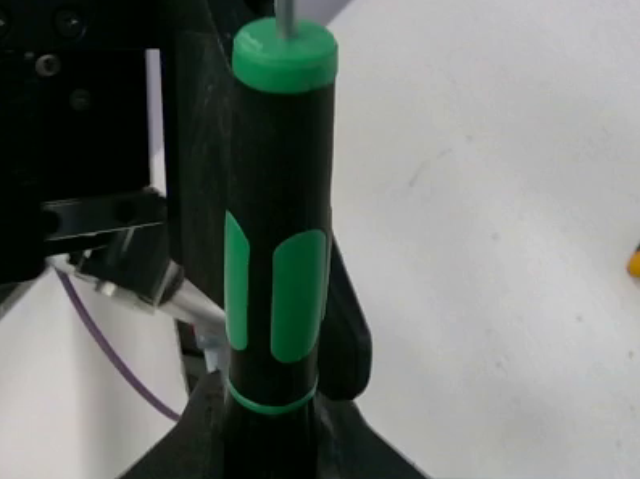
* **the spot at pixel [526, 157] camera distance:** 45.2 cm
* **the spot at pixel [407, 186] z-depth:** 51.5 cm
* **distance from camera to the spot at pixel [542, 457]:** 35.8 cm
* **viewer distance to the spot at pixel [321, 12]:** 72.4 cm
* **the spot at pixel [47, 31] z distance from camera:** 13.9 cm
